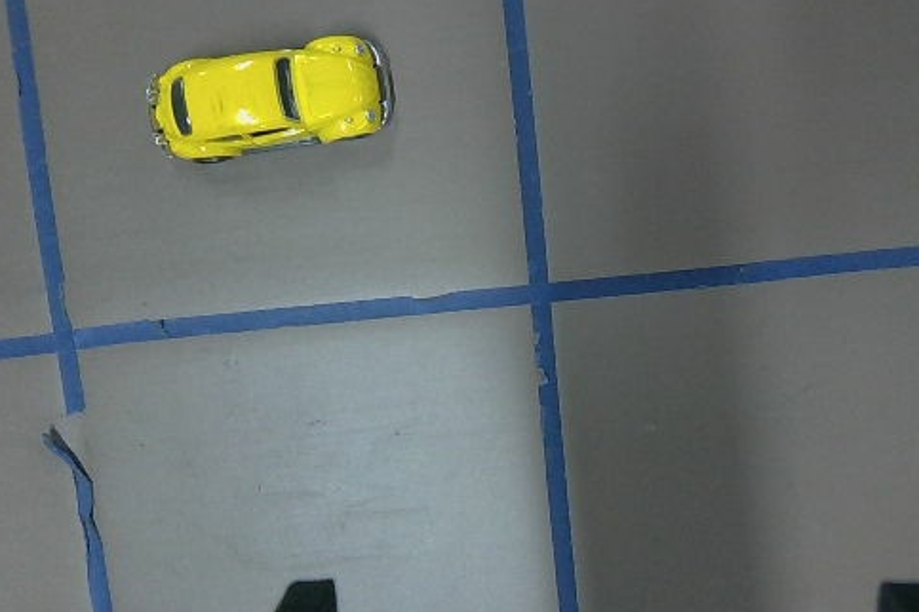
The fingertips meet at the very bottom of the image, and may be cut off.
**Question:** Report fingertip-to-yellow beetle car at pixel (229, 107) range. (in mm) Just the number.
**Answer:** 317

